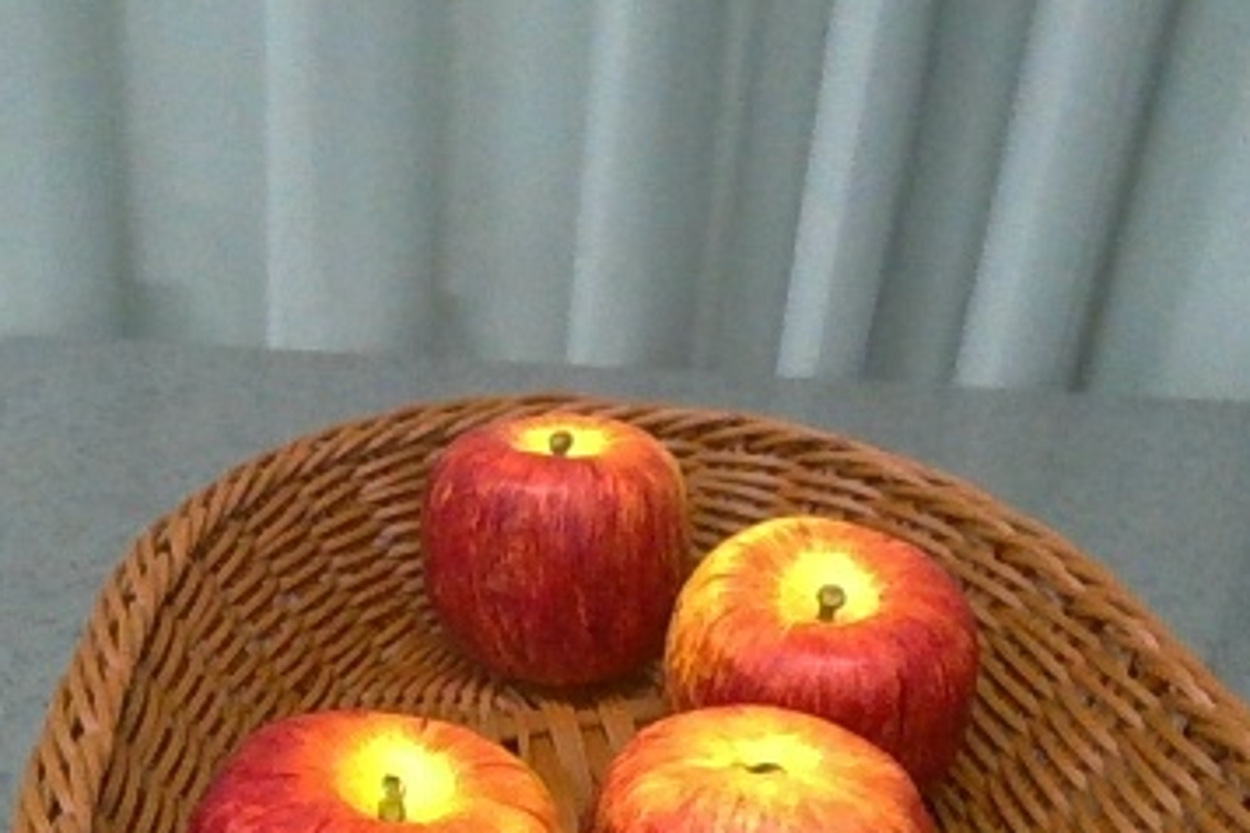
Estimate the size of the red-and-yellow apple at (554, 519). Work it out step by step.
True size: about 7.0 cm
Edges: (554, 414), (554, 684)
Size in pixels = 684 - 414 = 270 px
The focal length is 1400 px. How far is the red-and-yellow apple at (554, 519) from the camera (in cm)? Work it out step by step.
Distance = focal length * true size / size in pixels = 1400 * 7.0 / 270 = 36.3 cm
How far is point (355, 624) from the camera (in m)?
0.393
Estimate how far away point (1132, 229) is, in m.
0.635
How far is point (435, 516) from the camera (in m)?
0.357
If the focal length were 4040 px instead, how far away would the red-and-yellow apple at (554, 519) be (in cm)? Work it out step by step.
Distance = focal length * true size / size in pixels = 4040 * 7.0 / 270 = 104.7 cm
